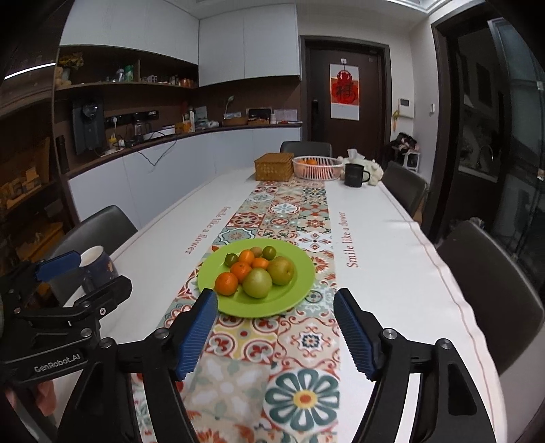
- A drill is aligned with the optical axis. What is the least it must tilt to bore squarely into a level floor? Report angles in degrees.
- about 63°
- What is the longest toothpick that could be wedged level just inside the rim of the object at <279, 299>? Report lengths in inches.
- about 7.6 inches
